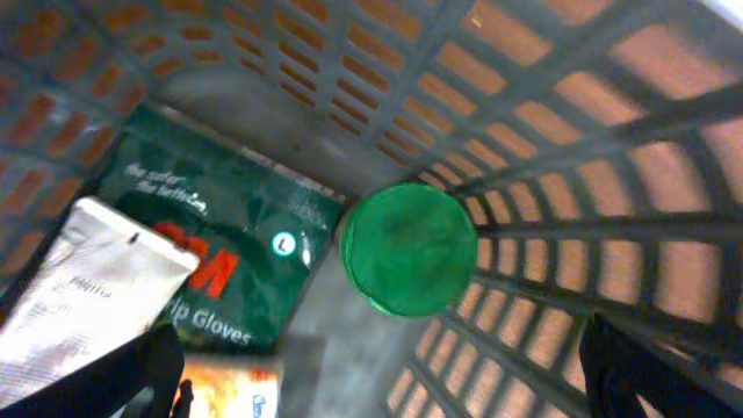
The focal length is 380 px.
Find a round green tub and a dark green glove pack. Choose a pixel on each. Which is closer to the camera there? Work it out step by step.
Round green tub: pixel (406, 251), depth ≈ 18.9 cm
Dark green glove pack: pixel (222, 243), depth ≈ 23.2 cm
Compare the depths: 18.9 < 23.2
Answer: round green tub
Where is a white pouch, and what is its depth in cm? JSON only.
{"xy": [98, 289], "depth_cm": 20.5}
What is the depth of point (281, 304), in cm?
24.0
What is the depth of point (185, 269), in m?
0.22
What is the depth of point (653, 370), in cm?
6.8
